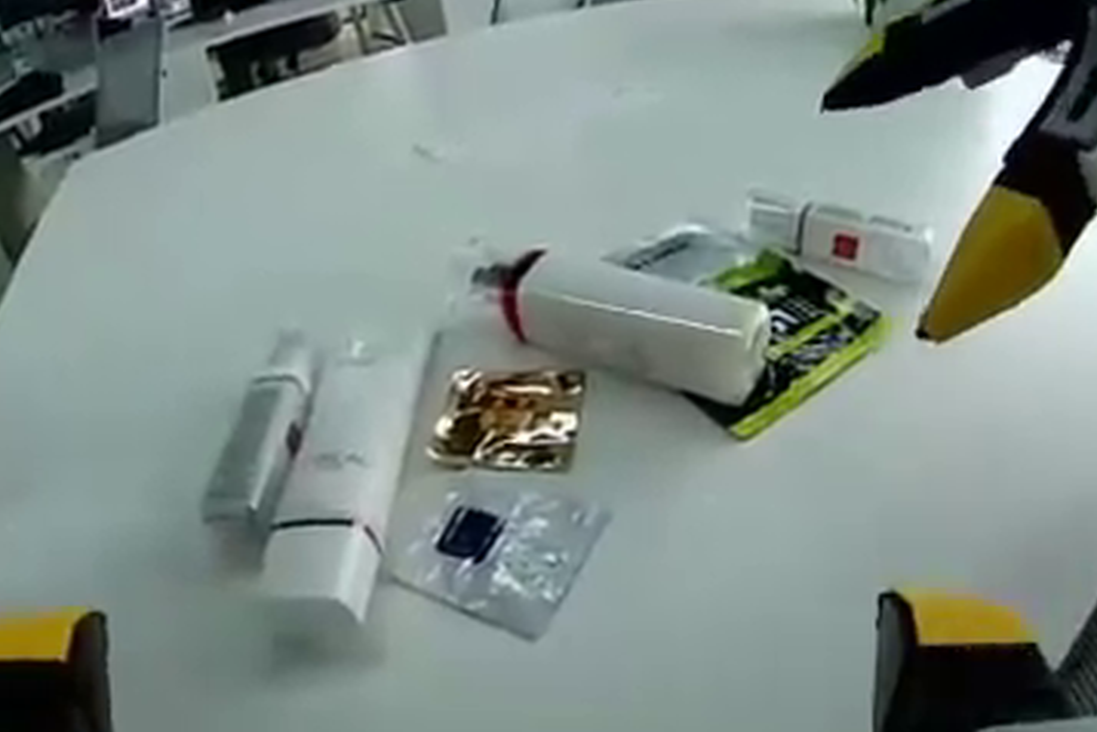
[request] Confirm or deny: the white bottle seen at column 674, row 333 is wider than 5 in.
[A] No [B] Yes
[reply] A
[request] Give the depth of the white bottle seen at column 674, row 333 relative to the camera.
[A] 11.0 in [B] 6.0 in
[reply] A
